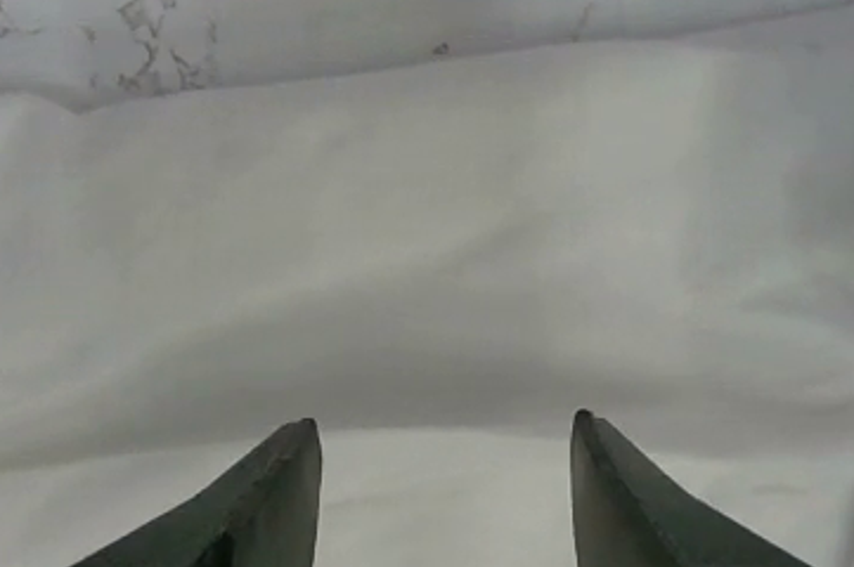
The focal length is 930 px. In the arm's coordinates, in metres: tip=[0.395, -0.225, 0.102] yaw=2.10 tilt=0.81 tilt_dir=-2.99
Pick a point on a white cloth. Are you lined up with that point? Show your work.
White cloth: pixel (391, 230)
Going straight down, the gripper lands at: (318, 354)
Error right in the picture ≈ 0.019 m
Error up in the picture ≈ 0.031 m
Picture right, in the arm's axes = (cos(yaw), sin(yaw)) = (cos(2.10), sin(2.10)) = (-0.505, 0.863)
Picture up, in the arm's axes = (-sin(yaw), cos(yaw)) = (-0.863, -0.505)
Move = error right * picture right + error up * picture up = 0.019 * (-0.505, 0.863) + 0.031 * (-0.863, -0.505) = (-0.036, 0.001) m
Goal = tip + move = (0.395, -0.225) + (-0.036, 0.001) = (0.359, -0.224) m
Distance to move = sqrt((-0.036)^2 + 0.001^2) = 0.036 m
Lined up (within 0.02 m)? 0.036 >= 0.02, so no
